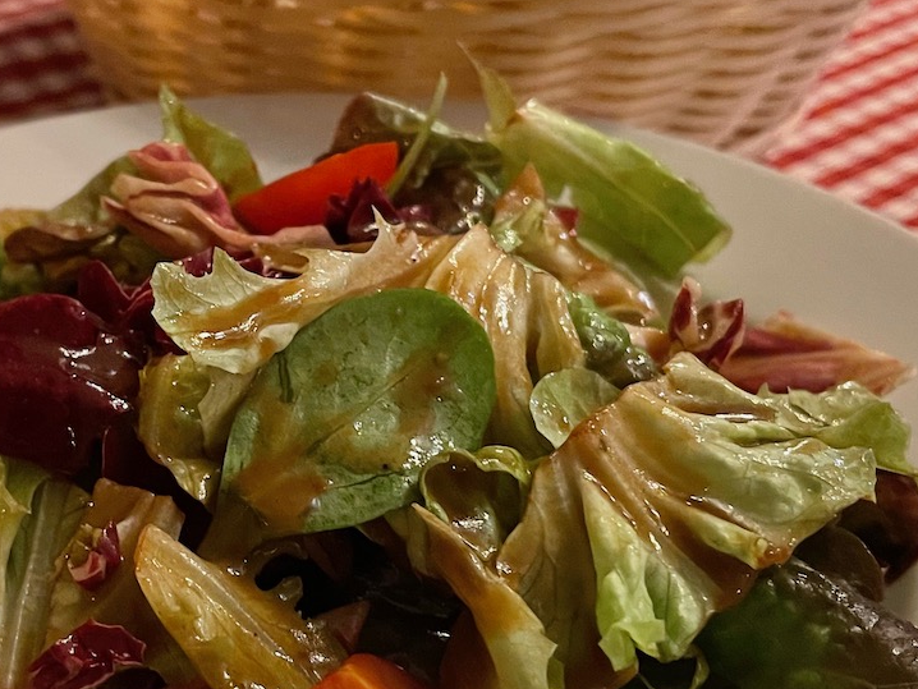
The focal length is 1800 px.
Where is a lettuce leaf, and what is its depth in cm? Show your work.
Pixel: (678, 511)
Edges: (536, 611), (858, 389)
Size in pixels = √((858 - 536)² + (611 - 389)²) = 391 px
Actual size ≈ 6.3 cm
Distance = focal length · actual size / size in pixels = 1800 · 6.3 / 391 = 29.0 cm
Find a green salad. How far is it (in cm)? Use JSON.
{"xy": [352, 500], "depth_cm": 28.9}
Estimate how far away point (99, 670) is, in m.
0.279
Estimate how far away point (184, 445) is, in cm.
30.3
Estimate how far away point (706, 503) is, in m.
0.288
